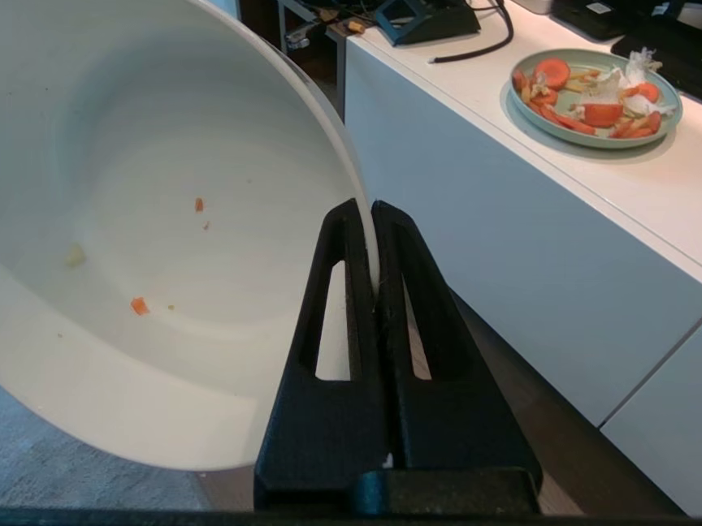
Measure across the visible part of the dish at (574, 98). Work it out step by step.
True size ≈ 19.9 cm
Opposite edges: (514, 96), (681, 102)
Apparent size = √((681 − 514)² + (102 − 96)²) = 167 px
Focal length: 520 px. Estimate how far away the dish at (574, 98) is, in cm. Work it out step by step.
Distance from the camera = focal length × true size ÷ apparent size = 520 × 19.9 ÷ 167 = 62.0 cm
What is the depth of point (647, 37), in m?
0.72
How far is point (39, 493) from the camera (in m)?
0.74
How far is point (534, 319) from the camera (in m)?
0.70
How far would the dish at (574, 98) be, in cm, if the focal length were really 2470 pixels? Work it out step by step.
Distance from the camera = focal length × true size ÷ apparent size = 2470 × 19.9 ÷ 167 = 294.3 cm
